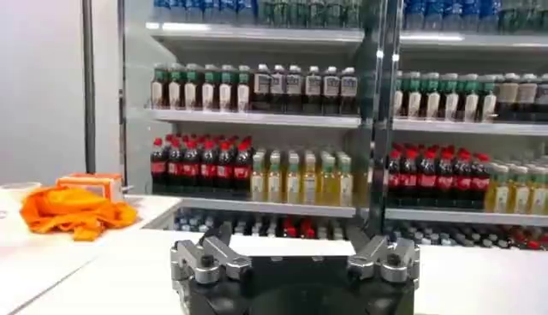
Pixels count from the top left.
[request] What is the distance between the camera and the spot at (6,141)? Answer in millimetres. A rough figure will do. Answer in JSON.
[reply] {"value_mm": 1817}
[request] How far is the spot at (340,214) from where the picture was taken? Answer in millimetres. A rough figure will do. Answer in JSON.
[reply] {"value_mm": 1134}
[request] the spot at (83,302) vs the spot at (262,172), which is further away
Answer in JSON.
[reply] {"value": "spot at (262,172)"}
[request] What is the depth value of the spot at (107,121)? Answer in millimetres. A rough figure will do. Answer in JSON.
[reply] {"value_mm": 1793}
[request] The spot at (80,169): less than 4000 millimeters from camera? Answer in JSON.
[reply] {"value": true}
